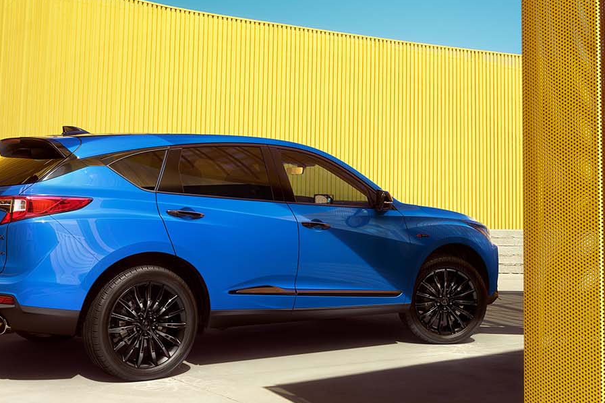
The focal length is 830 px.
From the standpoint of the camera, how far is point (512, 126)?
29254 millimetres

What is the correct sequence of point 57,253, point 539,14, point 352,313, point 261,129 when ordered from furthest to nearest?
point 261,129 → point 352,313 → point 57,253 → point 539,14

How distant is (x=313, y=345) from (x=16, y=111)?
13.8 meters

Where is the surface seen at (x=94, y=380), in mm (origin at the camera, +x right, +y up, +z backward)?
(-1357, -1153, -5580)

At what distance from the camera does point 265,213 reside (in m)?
5.98

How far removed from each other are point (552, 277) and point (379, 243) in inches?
129

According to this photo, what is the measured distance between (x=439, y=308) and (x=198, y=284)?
226 centimetres

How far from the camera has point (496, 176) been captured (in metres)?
29.1

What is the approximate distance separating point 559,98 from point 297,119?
21.8 meters

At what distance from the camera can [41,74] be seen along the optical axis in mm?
19015

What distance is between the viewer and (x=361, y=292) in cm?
641

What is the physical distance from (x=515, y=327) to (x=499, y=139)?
21.6m

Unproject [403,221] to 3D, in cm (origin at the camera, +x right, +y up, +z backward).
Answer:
(81, -15, -668)

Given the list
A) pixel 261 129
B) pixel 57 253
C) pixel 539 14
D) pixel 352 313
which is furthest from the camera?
pixel 261 129

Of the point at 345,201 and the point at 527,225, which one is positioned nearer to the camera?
the point at 527,225

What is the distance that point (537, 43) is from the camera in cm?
332

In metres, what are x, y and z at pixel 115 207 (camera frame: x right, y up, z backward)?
(-1.19, -0.03, -5.32)

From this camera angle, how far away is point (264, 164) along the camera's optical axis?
20.4 feet

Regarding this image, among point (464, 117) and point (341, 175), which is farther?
point (464, 117)

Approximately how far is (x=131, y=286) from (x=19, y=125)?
577 inches

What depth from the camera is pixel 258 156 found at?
6210mm

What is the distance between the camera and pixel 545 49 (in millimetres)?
3281

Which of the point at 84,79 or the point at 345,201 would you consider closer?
the point at 345,201
